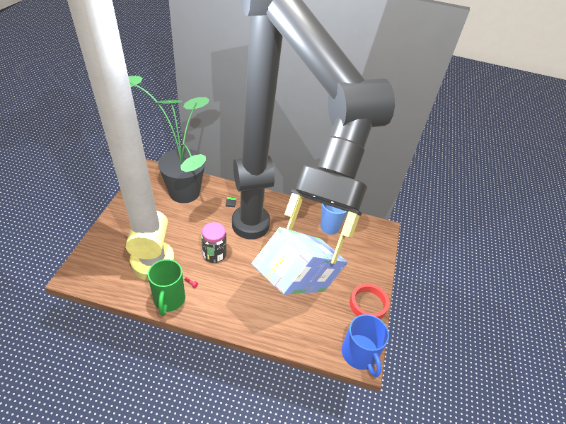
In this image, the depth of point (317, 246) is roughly 75.3 cm.
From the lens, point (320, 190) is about 74.7 cm away.
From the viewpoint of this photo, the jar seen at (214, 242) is 110.2 cm away.
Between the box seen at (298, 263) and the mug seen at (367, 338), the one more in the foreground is the box.
